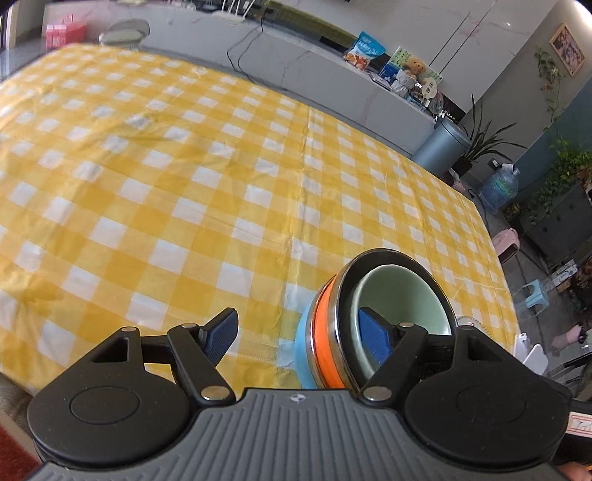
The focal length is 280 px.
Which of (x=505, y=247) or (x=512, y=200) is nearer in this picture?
(x=505, y=247)

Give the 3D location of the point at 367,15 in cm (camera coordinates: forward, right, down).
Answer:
(122.0, 43.9, -144.2)

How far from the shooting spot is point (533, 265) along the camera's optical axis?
2040 mm

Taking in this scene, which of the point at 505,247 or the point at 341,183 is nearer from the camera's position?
the point at 341,183

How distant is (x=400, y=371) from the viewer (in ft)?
0.225

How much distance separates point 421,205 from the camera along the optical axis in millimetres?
472

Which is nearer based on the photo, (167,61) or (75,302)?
(75,302)

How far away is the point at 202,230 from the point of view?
0.249 metres

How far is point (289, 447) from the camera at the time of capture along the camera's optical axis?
43 mm

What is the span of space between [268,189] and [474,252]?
0.440m

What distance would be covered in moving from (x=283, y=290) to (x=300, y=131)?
0.957 ft

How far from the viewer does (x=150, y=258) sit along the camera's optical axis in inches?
8.28

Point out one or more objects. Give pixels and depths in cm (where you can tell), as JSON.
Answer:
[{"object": "grey bin", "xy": [444, 147], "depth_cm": 145.2}, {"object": "white stand", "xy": [533, 355]}, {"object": "table", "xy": [184, 184], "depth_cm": 26.8}, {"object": "pale green bowl", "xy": [403, 296], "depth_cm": 18.5}, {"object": "long grey cabinet", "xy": [296, 66], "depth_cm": 136.0}]

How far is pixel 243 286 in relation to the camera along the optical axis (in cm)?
23.6

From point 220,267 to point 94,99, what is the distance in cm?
32.7

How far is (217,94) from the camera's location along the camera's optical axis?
396 mm

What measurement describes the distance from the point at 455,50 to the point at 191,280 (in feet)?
6.801

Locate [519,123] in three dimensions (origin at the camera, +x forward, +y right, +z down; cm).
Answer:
(154.6, 183.5, -102.1)
